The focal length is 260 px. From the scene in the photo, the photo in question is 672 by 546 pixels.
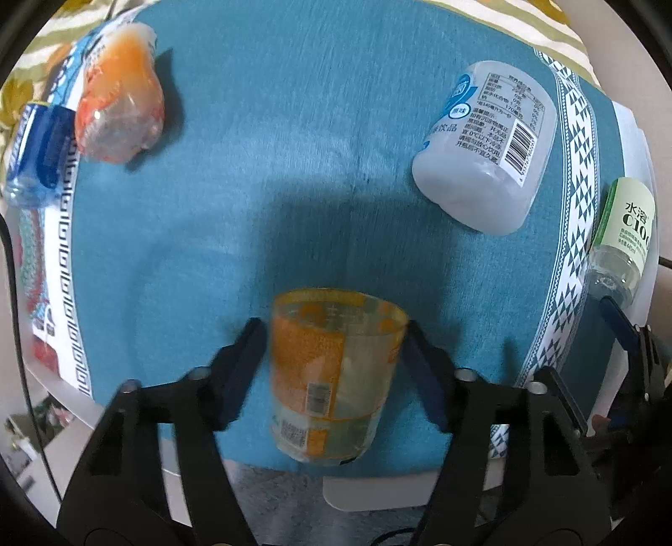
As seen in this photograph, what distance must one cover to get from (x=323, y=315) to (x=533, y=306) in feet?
0.524

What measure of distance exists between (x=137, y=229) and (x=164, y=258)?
0.030m

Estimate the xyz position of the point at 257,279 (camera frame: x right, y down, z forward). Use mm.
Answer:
(-43, 12, 140)

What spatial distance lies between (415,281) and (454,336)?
1.94 inches

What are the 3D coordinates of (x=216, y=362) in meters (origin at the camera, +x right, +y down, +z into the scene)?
(-0.042, 0.037, 0.080)

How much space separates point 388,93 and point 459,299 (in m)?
0.133

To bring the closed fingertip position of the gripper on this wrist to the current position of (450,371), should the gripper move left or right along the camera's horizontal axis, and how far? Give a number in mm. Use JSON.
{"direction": "right", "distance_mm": 40}

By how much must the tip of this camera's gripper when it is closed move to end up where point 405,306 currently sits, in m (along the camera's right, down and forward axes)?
(0.041, -0.006, 0.015)

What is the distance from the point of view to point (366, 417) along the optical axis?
0.309 ft

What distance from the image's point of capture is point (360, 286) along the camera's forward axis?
5.62 inches

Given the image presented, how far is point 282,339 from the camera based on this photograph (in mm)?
95

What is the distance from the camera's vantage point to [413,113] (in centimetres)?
13.0

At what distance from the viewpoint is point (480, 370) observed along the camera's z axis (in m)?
0.156

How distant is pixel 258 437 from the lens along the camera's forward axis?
0.156 m

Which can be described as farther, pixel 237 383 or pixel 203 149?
pixel 203 149

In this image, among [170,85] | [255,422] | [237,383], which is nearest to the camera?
[237,383]

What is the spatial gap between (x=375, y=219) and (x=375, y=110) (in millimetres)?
64

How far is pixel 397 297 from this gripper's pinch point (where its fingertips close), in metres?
0.041

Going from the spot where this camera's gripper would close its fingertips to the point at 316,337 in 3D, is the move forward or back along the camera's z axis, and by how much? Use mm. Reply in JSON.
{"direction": "back", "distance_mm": 44}

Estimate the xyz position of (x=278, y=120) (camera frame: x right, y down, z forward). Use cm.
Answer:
(-3.1, -7.6, 12.8)

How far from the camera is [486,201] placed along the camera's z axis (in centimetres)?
9.0

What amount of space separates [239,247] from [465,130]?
0.125 m

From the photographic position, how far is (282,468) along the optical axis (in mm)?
161

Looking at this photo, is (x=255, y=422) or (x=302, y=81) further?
(x=255, y=422)

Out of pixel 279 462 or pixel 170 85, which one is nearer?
pixel 170 85

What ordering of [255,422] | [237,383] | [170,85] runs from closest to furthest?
[237,383], [170,85], [255,422]

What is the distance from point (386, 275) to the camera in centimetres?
14.2
